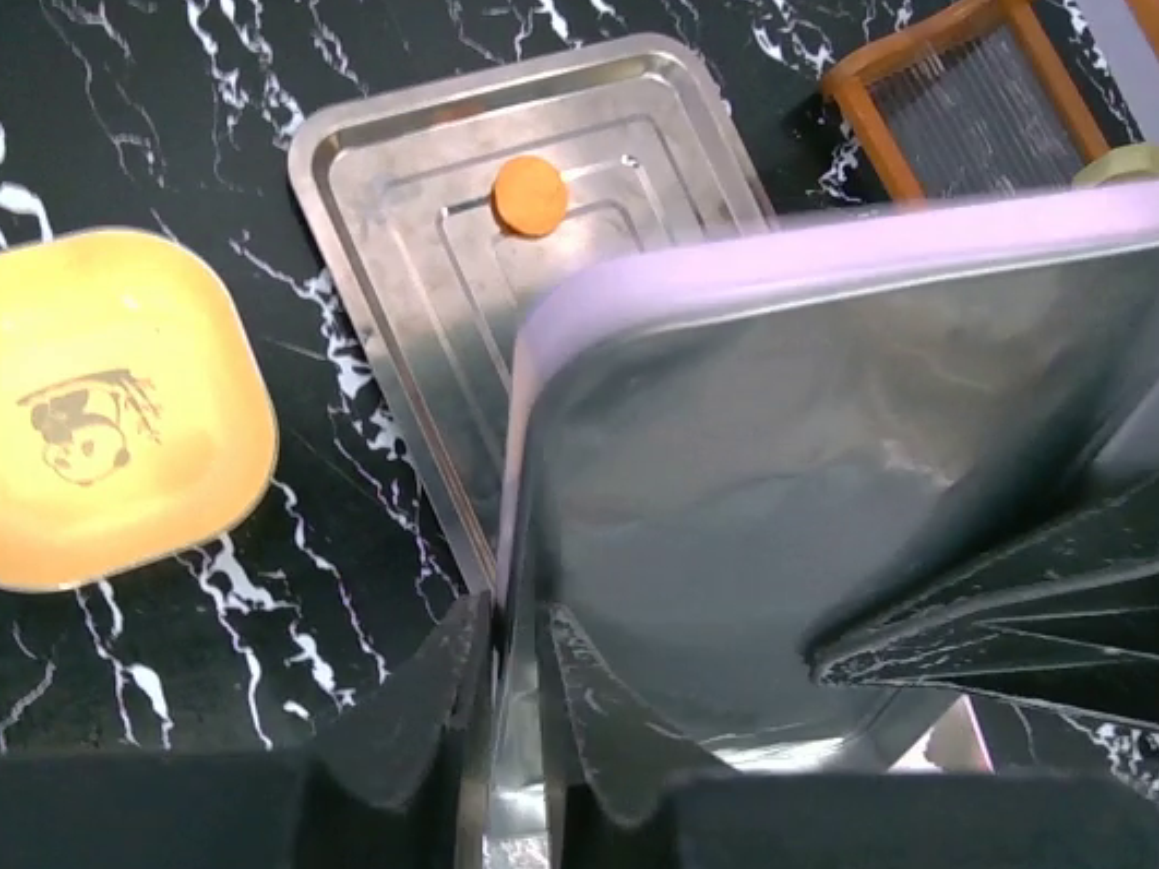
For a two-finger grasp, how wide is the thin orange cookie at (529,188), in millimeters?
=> About 41 millimeters.
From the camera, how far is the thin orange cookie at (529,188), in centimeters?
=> About 46.0 centimeters.
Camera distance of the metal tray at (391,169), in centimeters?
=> About 44.7 centimeters.
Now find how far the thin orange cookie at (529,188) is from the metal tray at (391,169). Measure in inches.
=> About 2.9 inches.
